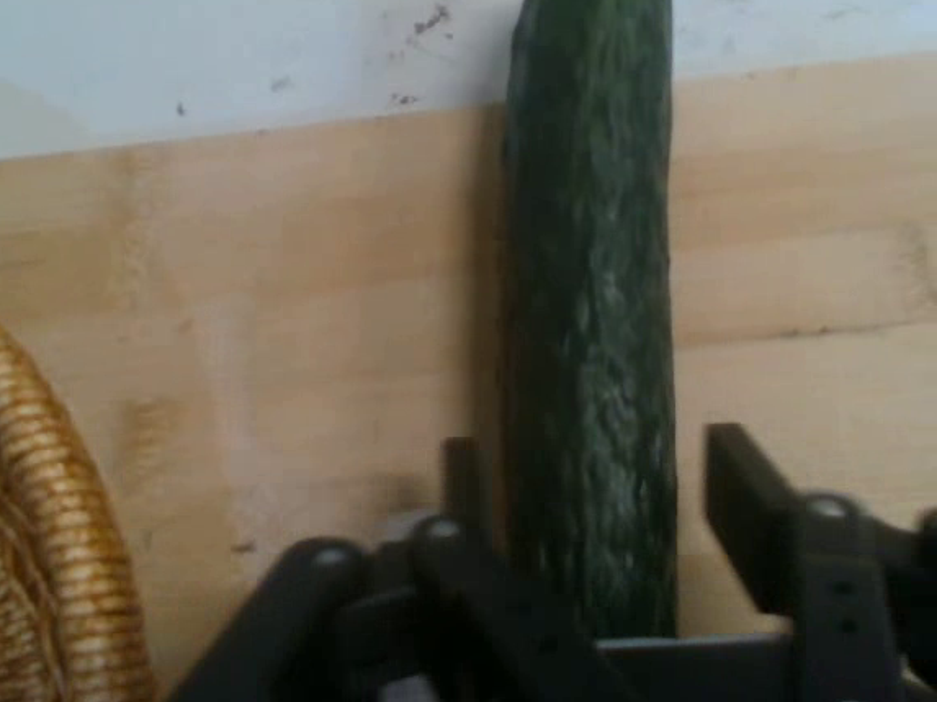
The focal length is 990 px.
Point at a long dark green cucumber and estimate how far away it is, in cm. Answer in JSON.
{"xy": [594, 254], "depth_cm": 20.7}
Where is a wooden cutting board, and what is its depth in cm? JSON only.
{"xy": [300, 288], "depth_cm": 25.0}
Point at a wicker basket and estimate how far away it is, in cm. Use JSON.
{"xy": [5, 467], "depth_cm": 16.4}
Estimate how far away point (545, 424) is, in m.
0.201
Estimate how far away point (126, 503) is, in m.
0.237
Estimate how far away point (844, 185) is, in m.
0.245
